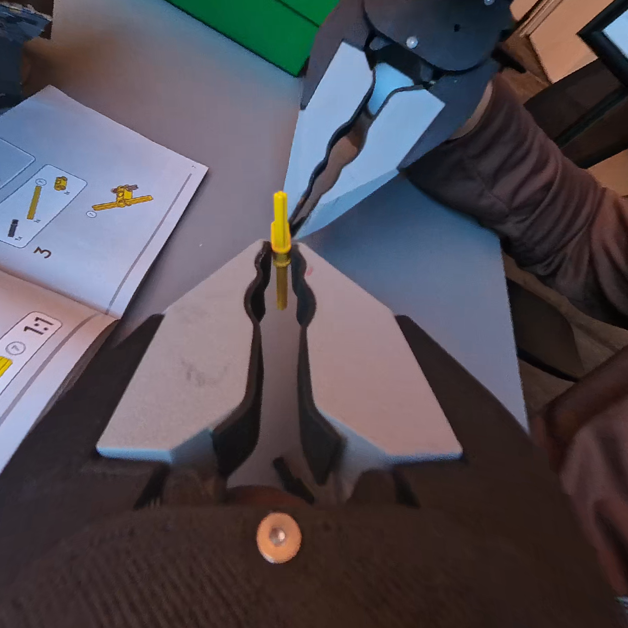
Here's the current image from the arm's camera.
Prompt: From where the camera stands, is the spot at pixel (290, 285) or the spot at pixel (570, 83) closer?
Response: The spot at pixel (290, 285)

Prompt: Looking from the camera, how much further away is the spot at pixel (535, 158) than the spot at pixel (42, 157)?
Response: Around 15.2 centimeters

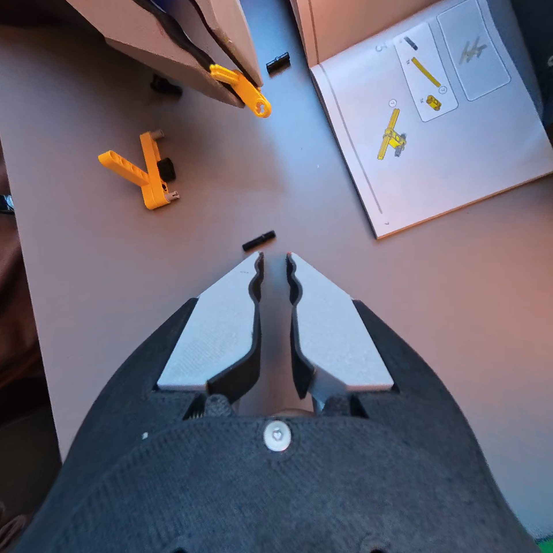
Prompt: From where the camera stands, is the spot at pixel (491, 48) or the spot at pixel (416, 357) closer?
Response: The spot at pixel (416, 357)

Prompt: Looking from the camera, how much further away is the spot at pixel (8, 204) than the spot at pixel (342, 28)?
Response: Around 7.7 centimeters

